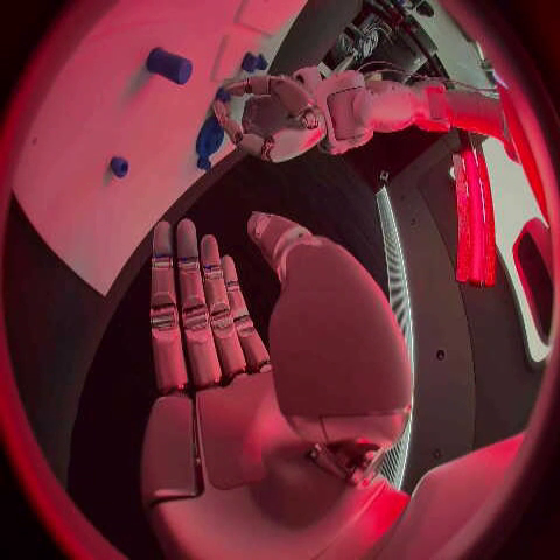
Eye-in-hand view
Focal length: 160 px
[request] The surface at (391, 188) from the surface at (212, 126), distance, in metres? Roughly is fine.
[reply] 3.2 meters.
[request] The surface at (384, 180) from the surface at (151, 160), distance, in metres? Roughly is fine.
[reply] 3.3 meters.
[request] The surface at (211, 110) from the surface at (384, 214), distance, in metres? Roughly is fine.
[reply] 3.0 meters.
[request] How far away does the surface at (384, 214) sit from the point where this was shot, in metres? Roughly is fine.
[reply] 2.3 meters.
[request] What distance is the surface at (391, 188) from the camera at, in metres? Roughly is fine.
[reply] 2.2 meters.
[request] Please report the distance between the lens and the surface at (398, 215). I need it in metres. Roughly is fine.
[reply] 2.0 meters.
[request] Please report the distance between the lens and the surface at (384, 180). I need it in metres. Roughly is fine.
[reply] 2.3 meters.
